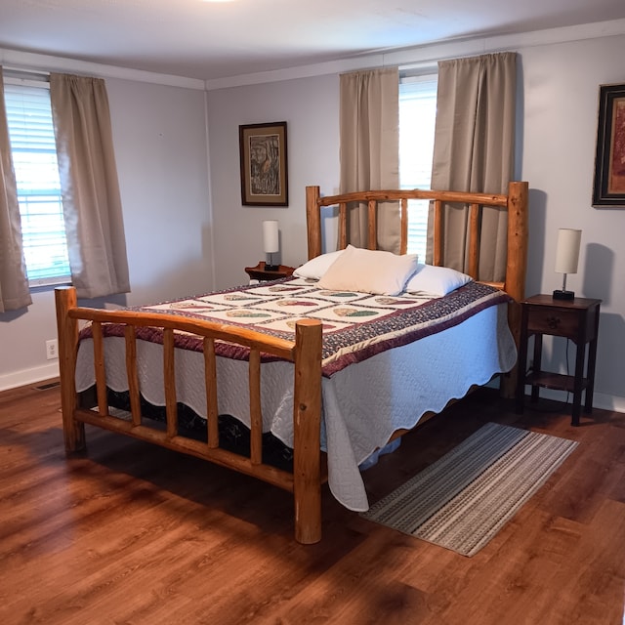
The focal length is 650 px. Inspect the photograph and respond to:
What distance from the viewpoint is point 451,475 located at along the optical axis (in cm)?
302

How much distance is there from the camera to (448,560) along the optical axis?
233cm

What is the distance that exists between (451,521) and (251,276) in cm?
289

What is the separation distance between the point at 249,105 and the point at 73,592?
156 inches

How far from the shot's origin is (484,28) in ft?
12.1

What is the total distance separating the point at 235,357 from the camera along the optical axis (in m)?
2.60

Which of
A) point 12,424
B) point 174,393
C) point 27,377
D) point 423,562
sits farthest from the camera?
point 27,377

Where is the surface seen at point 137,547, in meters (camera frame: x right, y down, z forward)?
(-0.65, 0.87, 2.41)

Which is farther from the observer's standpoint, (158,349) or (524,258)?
(524,258)

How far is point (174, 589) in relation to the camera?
2.16 metres

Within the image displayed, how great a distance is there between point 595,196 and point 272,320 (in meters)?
2.04

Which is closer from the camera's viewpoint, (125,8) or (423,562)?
(423,562)

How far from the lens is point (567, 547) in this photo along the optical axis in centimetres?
240

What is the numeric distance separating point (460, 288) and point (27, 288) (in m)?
2.81

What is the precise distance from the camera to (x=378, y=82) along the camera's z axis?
4352mm

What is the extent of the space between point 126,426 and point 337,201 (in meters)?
2.30

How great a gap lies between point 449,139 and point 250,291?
158 centimetres

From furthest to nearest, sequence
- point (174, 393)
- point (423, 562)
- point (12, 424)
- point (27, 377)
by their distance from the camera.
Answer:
point (27, 377) → point (12, 424) → point (174, 393) → point (423, 562)

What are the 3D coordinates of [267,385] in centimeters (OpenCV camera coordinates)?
(-18, 28, 253)

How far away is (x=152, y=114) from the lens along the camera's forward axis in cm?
505

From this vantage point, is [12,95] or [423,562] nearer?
[423,562]

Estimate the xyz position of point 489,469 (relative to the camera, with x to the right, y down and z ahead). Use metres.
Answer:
(0.84, 0.74, 3.08)

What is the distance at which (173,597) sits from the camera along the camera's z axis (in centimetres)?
211
